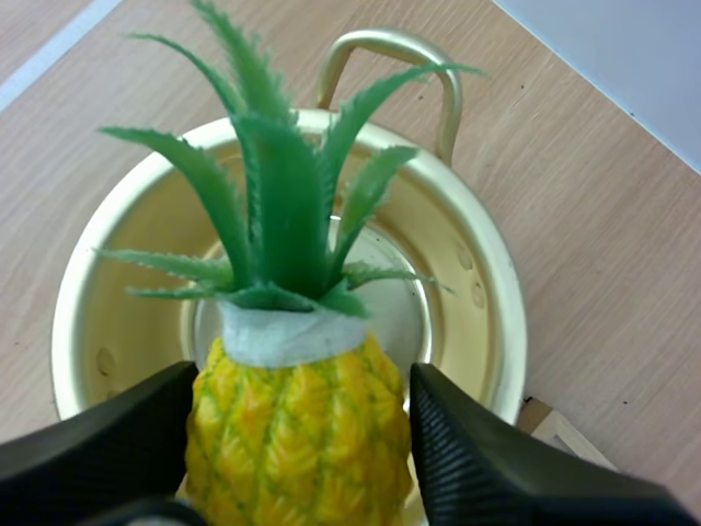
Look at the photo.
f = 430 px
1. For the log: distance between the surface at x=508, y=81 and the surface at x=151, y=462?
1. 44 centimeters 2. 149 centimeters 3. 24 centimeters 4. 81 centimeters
3.
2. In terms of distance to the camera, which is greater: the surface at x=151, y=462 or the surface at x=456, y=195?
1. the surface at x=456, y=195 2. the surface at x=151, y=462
1.
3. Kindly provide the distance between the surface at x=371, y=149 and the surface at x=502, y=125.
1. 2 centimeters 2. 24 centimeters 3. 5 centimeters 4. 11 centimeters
4.
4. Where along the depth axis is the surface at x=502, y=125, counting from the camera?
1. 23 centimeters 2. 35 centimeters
1.
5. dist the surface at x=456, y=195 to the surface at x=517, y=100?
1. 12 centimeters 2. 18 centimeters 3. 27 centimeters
1.
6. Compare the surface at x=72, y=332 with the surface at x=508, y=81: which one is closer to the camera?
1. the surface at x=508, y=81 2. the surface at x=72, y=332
2.
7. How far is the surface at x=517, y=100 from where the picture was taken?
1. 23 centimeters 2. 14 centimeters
1.
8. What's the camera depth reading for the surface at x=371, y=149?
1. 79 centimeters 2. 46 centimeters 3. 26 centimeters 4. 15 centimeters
4.
